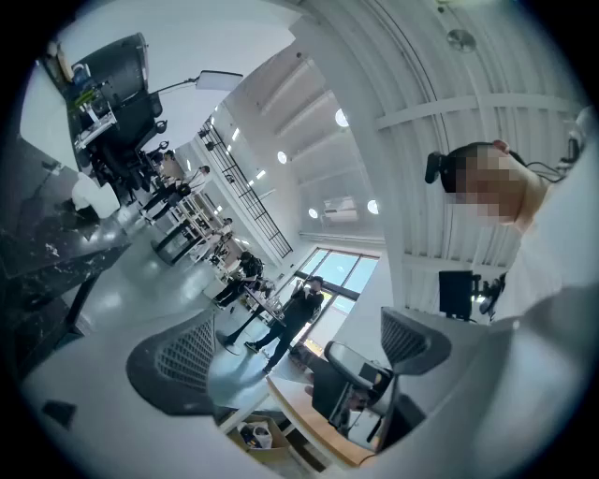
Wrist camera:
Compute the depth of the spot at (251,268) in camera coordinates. 2.6 m
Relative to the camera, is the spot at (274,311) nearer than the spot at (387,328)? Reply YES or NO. NO
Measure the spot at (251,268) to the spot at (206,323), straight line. 2.7 m
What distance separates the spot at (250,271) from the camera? 2.6 m
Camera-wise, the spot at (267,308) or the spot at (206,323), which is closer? The spot at (206,323)
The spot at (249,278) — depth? 2.5 m
